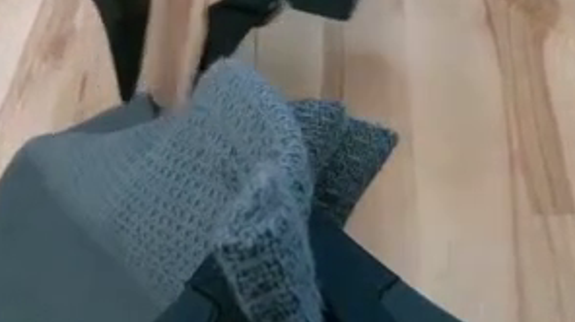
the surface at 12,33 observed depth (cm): 46.1
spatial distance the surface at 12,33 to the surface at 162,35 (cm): 14.2
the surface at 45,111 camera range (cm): 40.0
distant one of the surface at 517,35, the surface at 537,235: surface at 517,35
